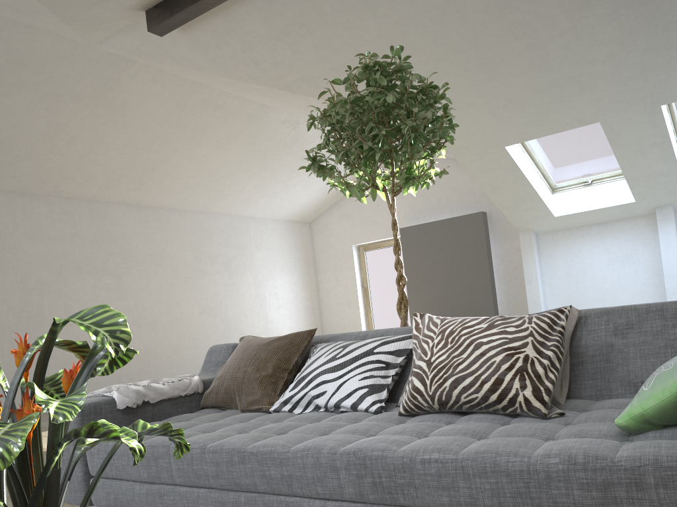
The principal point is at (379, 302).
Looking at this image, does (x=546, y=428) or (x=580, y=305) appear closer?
(x=546, y=428)

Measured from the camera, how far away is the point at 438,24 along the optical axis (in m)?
5.11

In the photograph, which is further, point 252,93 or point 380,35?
point 252,93

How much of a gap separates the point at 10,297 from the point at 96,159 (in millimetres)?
1972

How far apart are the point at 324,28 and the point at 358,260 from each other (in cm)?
658

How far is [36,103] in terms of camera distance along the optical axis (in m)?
6.11

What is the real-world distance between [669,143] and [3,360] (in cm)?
800

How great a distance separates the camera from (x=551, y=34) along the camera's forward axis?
16.8 ft

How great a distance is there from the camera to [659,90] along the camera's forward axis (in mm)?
5640

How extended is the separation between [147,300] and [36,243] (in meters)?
1.71

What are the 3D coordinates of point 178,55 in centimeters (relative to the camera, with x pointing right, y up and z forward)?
(-198, 243, 578)

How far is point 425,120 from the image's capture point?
8.48ft

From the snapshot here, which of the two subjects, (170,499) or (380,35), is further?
(380,35)

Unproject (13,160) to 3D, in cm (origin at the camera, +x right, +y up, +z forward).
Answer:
(-420, 163, 674)

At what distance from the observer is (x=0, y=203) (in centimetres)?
710

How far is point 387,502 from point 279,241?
10065mm

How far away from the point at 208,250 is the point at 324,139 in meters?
7.37

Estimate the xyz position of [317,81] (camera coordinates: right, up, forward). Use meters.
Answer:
(-0.63, 2.24, 5.96)

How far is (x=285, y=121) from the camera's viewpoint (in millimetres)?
8338

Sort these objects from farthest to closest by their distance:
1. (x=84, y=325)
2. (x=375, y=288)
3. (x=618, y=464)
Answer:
1. (x=375, y=288)
2. (x=618, y=464)
3. (x=84, y=325)

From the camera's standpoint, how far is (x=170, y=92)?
268 inches

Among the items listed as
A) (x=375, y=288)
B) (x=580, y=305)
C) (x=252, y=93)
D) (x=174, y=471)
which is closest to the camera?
(x=174, y=471)

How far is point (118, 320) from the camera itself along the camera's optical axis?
83cm
